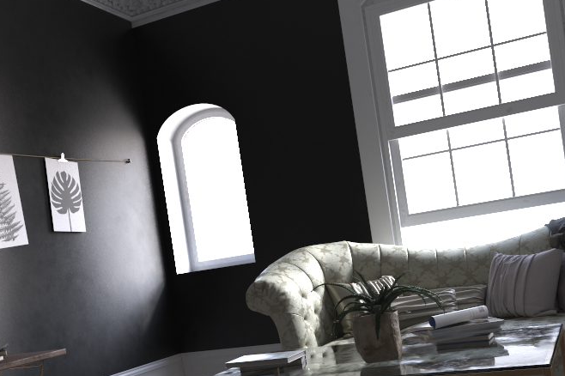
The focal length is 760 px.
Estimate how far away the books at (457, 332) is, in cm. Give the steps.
Edges: (418, 336), (501, 327)
Actual size ≈ 37.3 cm
Apparent size = √((501 − 418)² + (336 − 327)²) = 83 px
Distance from the camera = focal length × actual size ÷ apparent size = 760 × 37.3 ÷ 83 = 341.5 cm
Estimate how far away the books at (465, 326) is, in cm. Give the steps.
Edges: (416, 332), (502, 319)
Actual size ≈ 38.8 cm
Apparent size = √((502 − 416)² + (332 − 319)²) = 87 px
Distance from the camera = focal length × actual size ÷ apparent size = 760 × 38.8 ÷ 87 = 338.9 cm
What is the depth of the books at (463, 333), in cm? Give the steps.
Edges: (421, 339), (500, 328)
Actual size ≈ 35.6 cm
Apparent size = √((500 − 421)² + (339 − 328)²) = 80 px
Distance from the camera = focal length × actual size ÷ apparent size = 760 × 35.6 ÷ 80 = 338.2 cm
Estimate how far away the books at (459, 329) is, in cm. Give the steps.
Edges: (419, 337), (503, 322)
Actual size ≈ 38.0 cm
Apparent size = √((503 − 419)² + (337 − 322)²) = 85 px
Distance from the camera = focal length × actual size ÷ apparent size = 760 × 38.0 ÷ 85 = 339.8 cm
